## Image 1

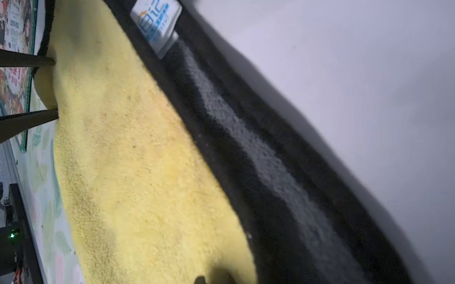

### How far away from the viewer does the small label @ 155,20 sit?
Roughly 11.2 cm

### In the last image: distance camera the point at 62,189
Roughly 18.7 cm

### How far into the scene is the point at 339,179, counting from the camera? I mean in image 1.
Roughly 7.0 cm

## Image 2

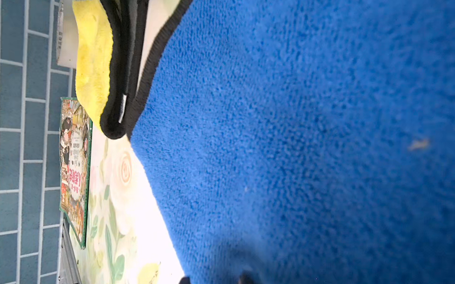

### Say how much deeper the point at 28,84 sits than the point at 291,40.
Roughly 38.0 cm

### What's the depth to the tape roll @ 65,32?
Roughly 31.5 cm

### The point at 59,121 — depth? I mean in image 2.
Roughly 51.3 cm

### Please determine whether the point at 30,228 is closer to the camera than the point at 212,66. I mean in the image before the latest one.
Nope

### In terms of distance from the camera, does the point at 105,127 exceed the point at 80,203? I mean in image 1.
Nope

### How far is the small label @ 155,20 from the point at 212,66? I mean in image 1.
Roughly 4.2 cm

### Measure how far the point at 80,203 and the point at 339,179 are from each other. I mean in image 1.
Roughly 17.3 cm

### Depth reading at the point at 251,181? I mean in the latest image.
Roughly 9.0 cm

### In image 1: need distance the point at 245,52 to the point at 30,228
Roughly 39.8 cm

